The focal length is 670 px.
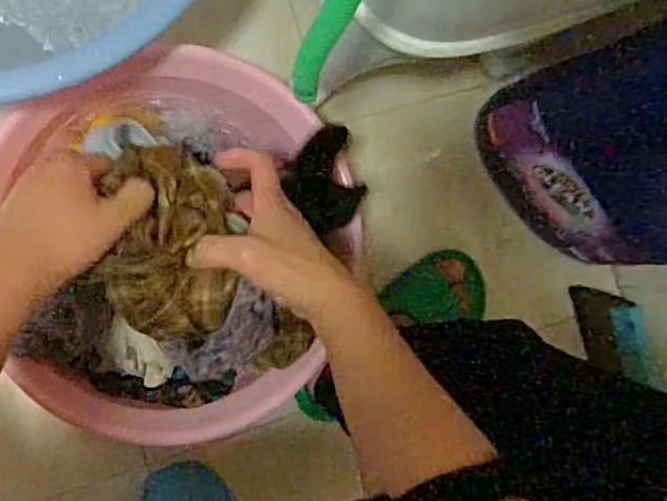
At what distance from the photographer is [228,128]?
68.3 centimetres

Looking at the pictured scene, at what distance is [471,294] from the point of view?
776 millimetres

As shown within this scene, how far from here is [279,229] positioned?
1.506 feet

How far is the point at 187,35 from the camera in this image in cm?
71.1

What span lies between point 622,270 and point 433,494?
54.2 centimetres

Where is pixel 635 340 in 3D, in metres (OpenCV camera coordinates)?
(0.320, 0.095, 0.811)

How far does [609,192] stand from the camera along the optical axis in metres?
0.689

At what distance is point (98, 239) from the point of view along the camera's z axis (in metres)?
0.418

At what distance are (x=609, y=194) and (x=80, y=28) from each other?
0.535 metres

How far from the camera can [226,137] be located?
0.686m

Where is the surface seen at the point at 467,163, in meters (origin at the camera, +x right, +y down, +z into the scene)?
(0.159, -0.109, 0.868)

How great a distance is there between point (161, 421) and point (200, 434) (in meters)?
0.037

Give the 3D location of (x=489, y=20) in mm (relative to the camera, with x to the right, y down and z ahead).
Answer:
(117, -180, 541)

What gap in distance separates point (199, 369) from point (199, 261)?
118 mm

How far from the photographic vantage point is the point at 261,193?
48.0 centimetres

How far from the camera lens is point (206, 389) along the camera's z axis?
609mm

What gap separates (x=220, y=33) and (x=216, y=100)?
0.106m

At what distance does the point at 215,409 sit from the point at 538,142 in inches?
16.27
